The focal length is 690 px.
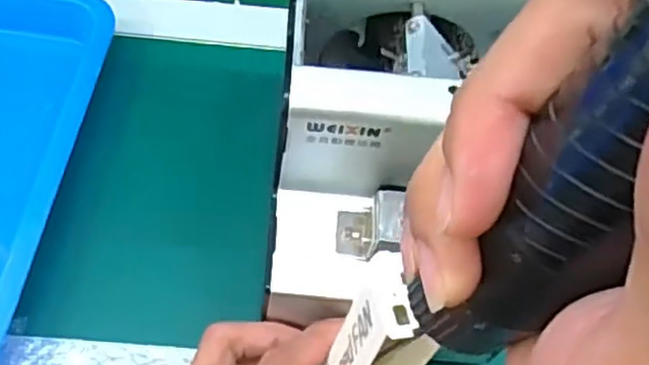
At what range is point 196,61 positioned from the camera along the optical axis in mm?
505

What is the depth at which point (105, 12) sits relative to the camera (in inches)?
18.06

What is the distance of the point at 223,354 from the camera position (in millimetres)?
315

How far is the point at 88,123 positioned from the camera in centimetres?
42.7

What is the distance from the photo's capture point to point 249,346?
0.326 m

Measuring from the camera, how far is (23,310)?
365 mm

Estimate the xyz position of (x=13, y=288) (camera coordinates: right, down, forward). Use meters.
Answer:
(-0.164, 0.055, 0.341)

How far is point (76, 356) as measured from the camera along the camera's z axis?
0.357 meters

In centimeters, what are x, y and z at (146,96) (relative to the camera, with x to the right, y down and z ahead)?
(-12.6, -5.9, 46.8)

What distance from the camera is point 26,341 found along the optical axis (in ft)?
1.166

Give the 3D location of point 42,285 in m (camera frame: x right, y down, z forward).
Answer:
(-0.165, 0.060, 0.379)

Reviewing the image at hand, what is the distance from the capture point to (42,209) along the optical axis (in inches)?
14.46
